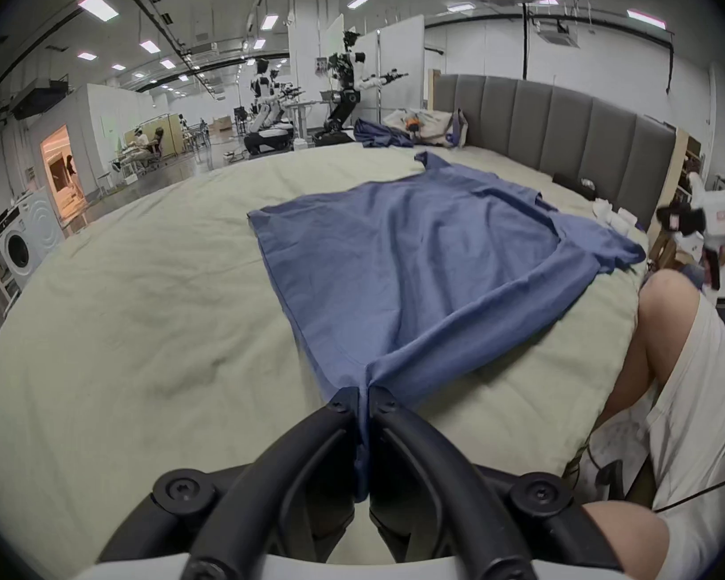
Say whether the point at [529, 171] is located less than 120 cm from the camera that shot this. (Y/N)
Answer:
Y
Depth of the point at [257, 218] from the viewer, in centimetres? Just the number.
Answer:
37.6
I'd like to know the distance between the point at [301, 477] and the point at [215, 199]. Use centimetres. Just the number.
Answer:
63.8
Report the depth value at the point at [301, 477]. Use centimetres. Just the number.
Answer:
5.6
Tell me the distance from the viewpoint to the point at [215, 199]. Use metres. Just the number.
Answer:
0.522
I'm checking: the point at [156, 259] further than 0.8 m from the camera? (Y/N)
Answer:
N
